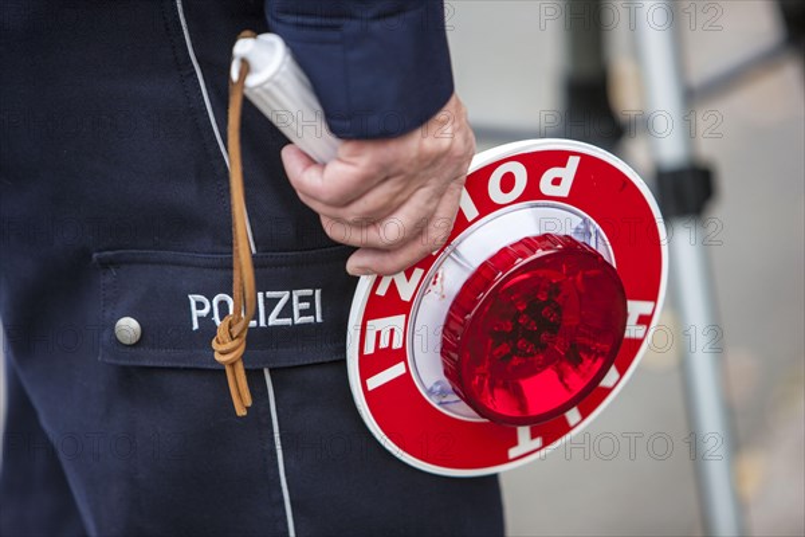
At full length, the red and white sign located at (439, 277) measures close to 168 mm.
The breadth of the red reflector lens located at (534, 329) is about 88 mm.
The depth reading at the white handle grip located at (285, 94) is 637 mm.
